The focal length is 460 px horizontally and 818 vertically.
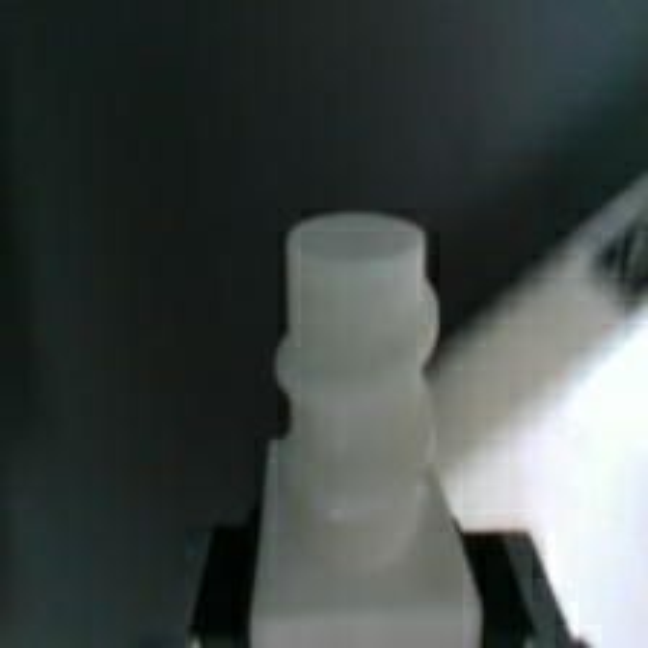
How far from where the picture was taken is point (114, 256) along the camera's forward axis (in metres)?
0.134

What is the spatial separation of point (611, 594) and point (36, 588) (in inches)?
8.64

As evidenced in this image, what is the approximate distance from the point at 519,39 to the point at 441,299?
0.158 feet

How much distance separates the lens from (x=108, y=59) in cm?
12.0

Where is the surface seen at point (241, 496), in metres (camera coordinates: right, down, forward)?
(-0.030, 0.035, 0.159)

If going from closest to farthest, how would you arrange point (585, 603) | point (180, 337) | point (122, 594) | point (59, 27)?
1. point (59, 27)
2. point (180, 337)
3. point (122, 594)
4. point (585, 603)

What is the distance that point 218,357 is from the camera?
5.70 inches

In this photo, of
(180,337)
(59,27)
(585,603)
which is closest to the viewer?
(59,27)

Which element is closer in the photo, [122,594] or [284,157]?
[284,157]

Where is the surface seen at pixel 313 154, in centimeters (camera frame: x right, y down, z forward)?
(-0.4, -2.7, 13.3)

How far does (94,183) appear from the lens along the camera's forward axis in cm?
12.8

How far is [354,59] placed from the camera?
0.418ft

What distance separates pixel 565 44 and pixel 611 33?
0.014m

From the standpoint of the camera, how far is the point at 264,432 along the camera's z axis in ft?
0.504

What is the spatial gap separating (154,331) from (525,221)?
4.61 inches

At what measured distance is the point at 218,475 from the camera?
155mm

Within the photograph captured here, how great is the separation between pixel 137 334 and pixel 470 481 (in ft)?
0.373

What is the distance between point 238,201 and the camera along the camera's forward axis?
13.3 centimetres

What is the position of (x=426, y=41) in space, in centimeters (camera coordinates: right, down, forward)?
(2.7, -4.4, 12.8)

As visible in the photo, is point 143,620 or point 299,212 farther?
point 143,620

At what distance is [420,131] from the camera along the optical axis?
0.134 metres

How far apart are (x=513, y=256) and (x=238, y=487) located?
0.101 meters
